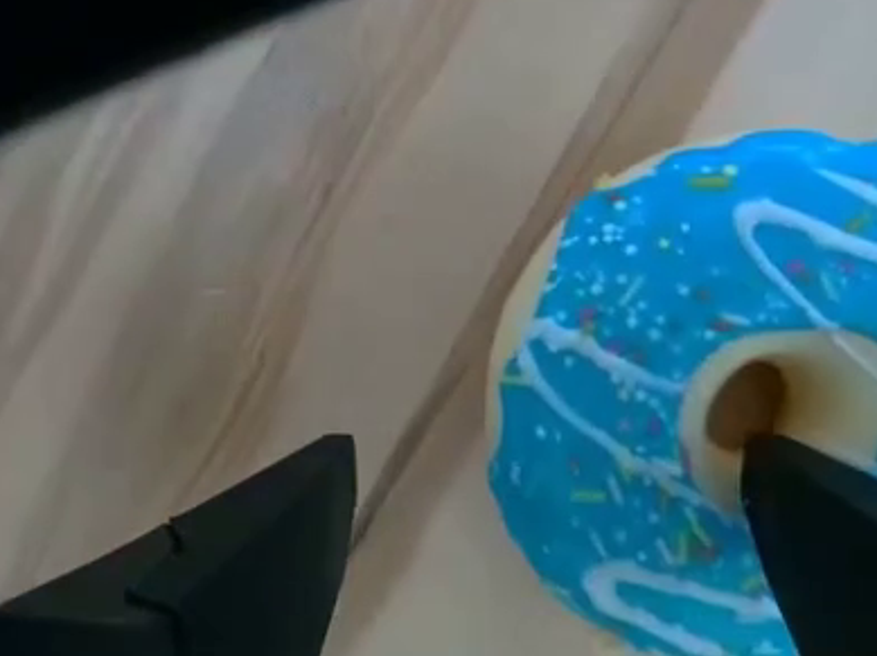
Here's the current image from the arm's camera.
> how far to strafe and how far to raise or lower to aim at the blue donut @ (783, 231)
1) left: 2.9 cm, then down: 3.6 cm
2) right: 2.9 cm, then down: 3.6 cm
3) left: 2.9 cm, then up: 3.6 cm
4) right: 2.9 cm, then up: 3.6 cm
4)
